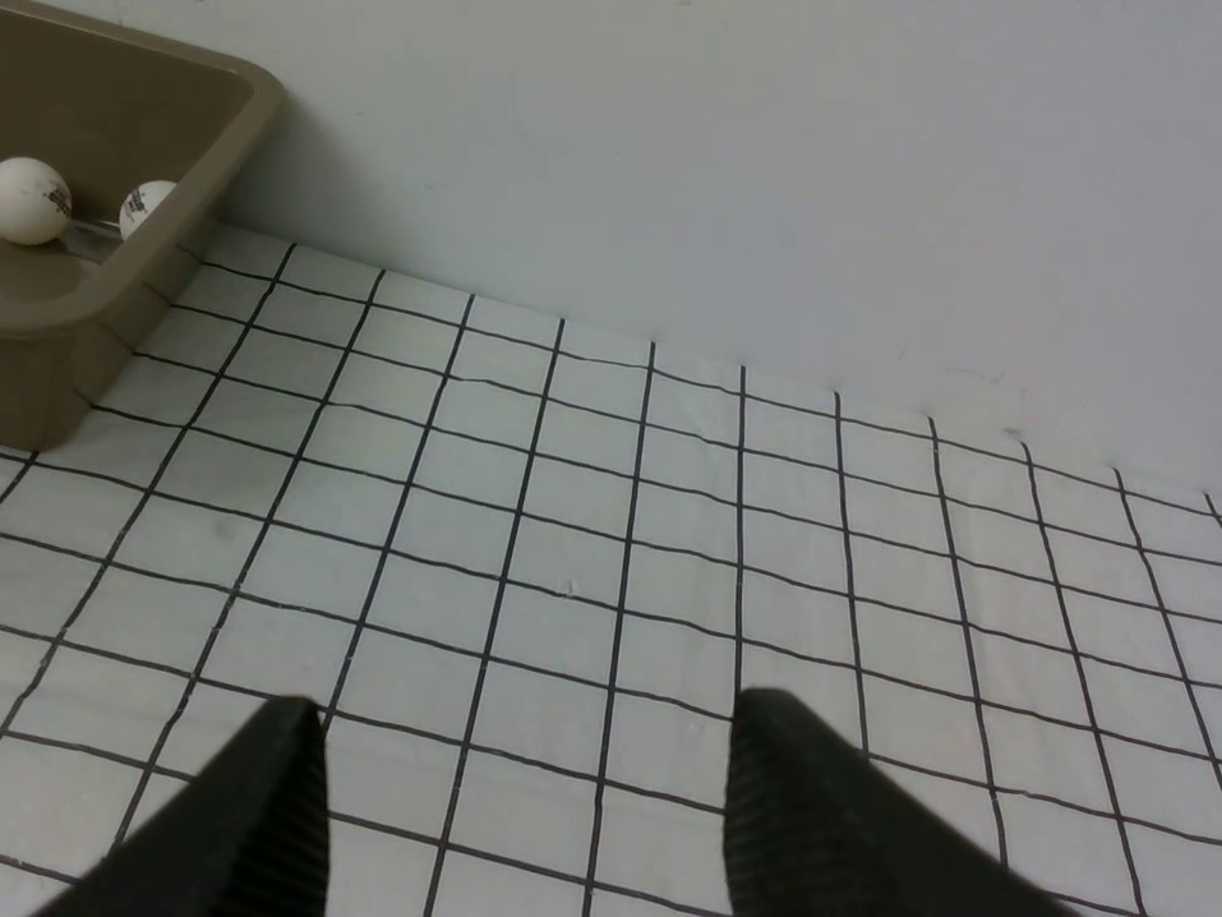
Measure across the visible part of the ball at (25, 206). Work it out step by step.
Physical span ≈ 3.9 cm
Edge pixels: (25, 157), (25, 244)
Span in the image = 244 - 157 = 87 px
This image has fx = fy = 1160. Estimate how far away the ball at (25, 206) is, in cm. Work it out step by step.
Depth = focal length * physical span / span in the image = 1160 * 3.9 / 87 = 52.0 cm
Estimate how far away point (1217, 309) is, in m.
0.524
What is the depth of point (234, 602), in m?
0.423
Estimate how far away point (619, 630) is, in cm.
44.6
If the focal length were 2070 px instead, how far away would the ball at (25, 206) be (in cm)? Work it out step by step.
Depth = focal length * physical span / span in the image = 2070 * 3.9 / 87 = 92.8 cm
